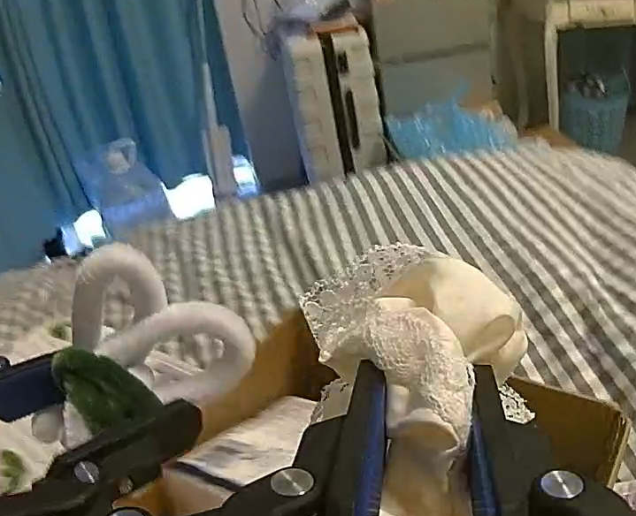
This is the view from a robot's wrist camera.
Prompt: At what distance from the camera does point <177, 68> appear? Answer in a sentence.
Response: From the viewpoint of this photo, point <177, 68> is 201.0 centimeters away.

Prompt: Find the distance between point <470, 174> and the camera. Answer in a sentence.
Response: Along the camera's viewing axis, point <470, 174> is 61.6 centimeters out.

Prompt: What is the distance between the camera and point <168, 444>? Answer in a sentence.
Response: The z-distance from the camera to point <168, 444> is 15.6 centimeters.

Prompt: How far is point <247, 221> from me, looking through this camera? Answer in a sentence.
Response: In this image, the depth of point <247, 221> is roughly 63.4 centimeters.

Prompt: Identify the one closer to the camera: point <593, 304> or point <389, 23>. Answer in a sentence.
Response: Looking at point <593, 304> and point <389, 23>, the camera sits closer to point <593, 304>.

